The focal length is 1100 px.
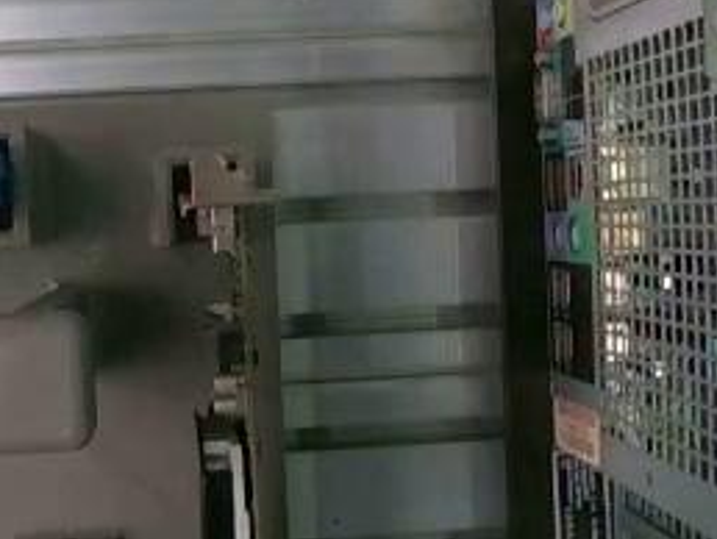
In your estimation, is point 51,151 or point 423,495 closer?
point 51,151

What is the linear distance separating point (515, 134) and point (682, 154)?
3.85 inches

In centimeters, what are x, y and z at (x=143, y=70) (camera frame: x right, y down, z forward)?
(-7.4, -6.8, 37.0)

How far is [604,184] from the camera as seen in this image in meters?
0.328

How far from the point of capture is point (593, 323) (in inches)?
13.50

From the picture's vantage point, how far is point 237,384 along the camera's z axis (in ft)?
0.982

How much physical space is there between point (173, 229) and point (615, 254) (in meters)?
0.130

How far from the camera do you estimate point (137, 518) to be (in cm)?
37.1

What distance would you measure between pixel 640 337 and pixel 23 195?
0.183 m

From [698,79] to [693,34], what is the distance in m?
0.014

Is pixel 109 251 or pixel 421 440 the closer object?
pixel 109 251

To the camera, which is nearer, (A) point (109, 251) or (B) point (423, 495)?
(A) point (109, 251)

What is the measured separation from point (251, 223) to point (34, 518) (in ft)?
0.451

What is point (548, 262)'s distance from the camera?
14.82 inches

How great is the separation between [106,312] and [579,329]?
0.154 meters

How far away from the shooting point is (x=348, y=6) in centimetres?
38.0

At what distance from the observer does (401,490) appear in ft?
1.280

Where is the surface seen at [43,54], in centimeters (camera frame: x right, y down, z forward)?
(-10.8, -7.4, 36.4)

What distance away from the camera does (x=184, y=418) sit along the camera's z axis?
0.372m

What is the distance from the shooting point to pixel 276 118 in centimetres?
37.8

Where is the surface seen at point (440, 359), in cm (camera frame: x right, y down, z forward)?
(2.8, 3.2, 39.0)
